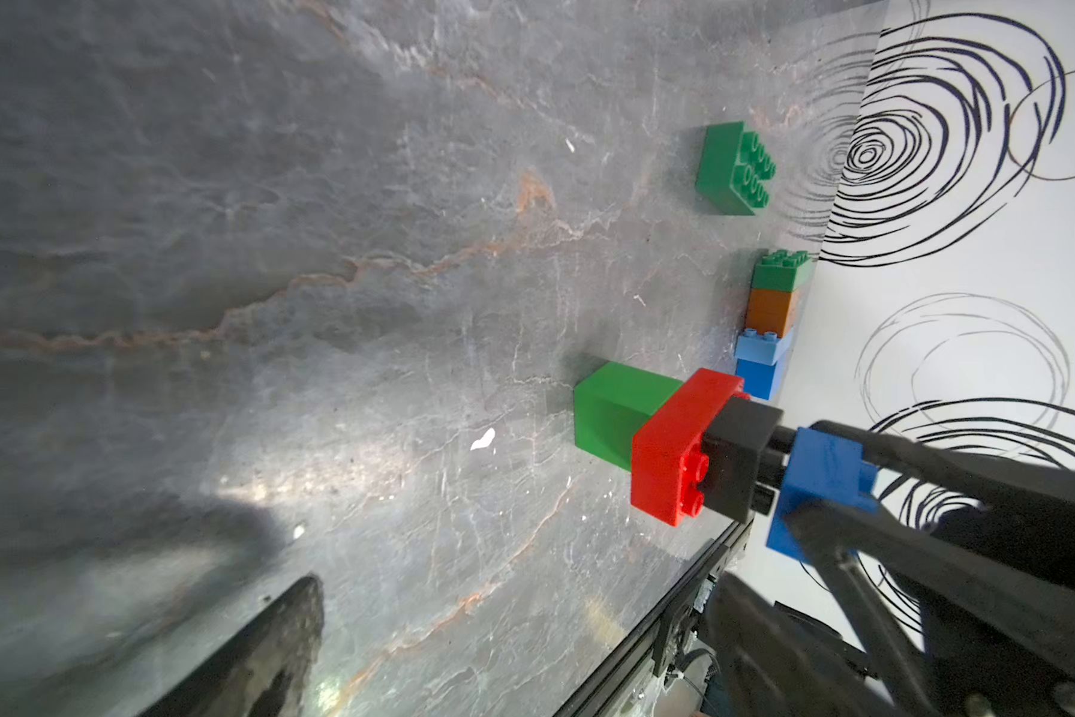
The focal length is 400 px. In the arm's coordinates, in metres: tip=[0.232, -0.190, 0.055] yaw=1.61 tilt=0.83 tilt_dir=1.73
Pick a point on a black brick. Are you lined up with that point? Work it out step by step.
Black brick: pixel (738, 458)
Going straight down, the gripper lands at: (400, 497)
Gap right in the image ≈ 0.090 m
Gap up in the image ≈ 0.000 m
Image right, in the arm's axes = (cos(yaw), sin(yaw)) = (cos(1.61), sin(1.61)) = (-0.039, 0.999)
Image up, in the arm's axes = (-sin(yaw), cos(yaw)) = (-0.999, -0.039)
Move = gap right × image right + gap up × image up = 0.090 × (-0.039, 0.999) + 0.000 × (-0.999, -0.039) = (-0.004, 0.090) m
New position = tip + move = (0.232, -0.190) + (-0.004, 0.090) = (0.228, -0.100) m
Length of the move = √((-0.004)² + 0.090²) = 0.090 m
Lined up (within 0.02 m)? 0.090 ≥ 0.02, so no
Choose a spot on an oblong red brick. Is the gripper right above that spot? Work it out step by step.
Oblong red brick: pixel (675, 452)
Going straight down, the gripper lands at: (400, 497)
Gap right in the image ≈ 0.074 m
Gap up in the image ≈ 0.003 m
Image right, in the arm's axes = (cos(yaw), sin(yaw)) = (cos(1.61), sin(1.61)) = (-0.039, 0.999)
Image up, in the arm's axes = (-sin(yaw), cos(yaw)) = (-0.999, -0.039)
Move = gap right × image right + gap up × image up = 0.074 × (-0.039, 0.999) + 0.003 × (-0.999, -0.039) = (-0.006, 0.074) m
New position = tip + move = (0.232, -0.190) + (-0.006, 0.074) = (0.226, -0.116) m
Length of the move = √((-0.006)² + 0.074²) = 0.074 m
Lined up (within 0.02 m)? 0.074 ≥ 0.02, so no
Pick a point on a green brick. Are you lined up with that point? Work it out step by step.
Green brick: pixel (611, 410)
Going straight down, the gripper lands at: (400, 497)
Gap right in the image ≈ 0.091 m
Gap up in the image ≈ 0.000 m
Image right, in the arm's axes = (cos(yaw), sin(yaw)) = (cos(1.61), sin(1.61)) = (-0.039, 0.999)
Image up, in the arm's axes = (-sin(yaw), cos(yaw)) = (-0.999, -0.039)
Move = gap right × image right + gap up × image up = 0.091 × (-0.039, 0.999) + 0.000 × (-0.999, -0.039) = (-0.004, 0.091) m
New position = tip + move = (0.232, -0.190) + (-0.004, 0.091) = (0.228, -0.099) m
Length of the move = √((-0.004)² + 0.091²) = 0.091 m
Lined up (within 0.02 m)? 0.091 ≥ 0.02, so no
